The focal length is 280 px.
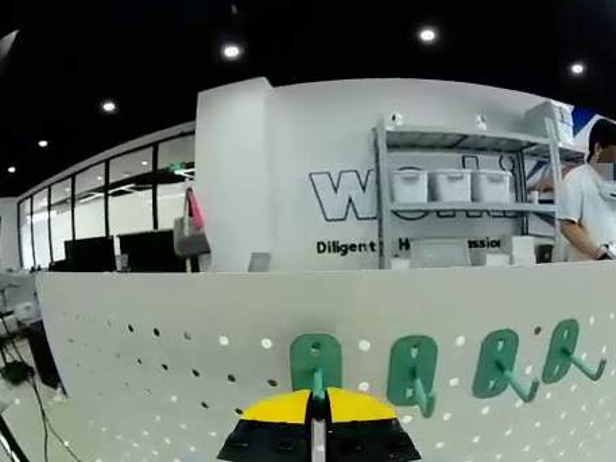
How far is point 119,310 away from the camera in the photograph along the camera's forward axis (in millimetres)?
163

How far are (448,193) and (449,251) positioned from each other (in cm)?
41.5

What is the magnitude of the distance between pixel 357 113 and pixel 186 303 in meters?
2.680

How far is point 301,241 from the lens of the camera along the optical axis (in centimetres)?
260.6

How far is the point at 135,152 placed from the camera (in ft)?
11.384

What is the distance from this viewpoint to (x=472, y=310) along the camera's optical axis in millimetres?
123

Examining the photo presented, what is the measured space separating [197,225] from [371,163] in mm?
1654

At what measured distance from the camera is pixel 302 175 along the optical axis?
2596 mm

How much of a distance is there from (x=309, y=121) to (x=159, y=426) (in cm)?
270.6

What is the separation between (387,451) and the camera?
0.189 ft

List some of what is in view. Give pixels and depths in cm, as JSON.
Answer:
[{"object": "green hook", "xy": [316, 365], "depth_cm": 13.7}, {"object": "white perforated mounting plate", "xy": [152, 356], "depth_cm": 15.9}]

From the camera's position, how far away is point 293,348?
0.140 meters

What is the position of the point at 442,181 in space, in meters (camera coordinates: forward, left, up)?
(1.843, -0.947, 0.370)

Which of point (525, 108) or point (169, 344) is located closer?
point (169, 344)

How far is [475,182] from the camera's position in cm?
180.0

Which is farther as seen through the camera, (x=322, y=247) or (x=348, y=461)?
(x=322, y=247)

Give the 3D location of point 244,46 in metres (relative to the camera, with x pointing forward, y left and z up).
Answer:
(2.303, 0.622, 1.807)

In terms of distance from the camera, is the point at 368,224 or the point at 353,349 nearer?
the point at 353,349
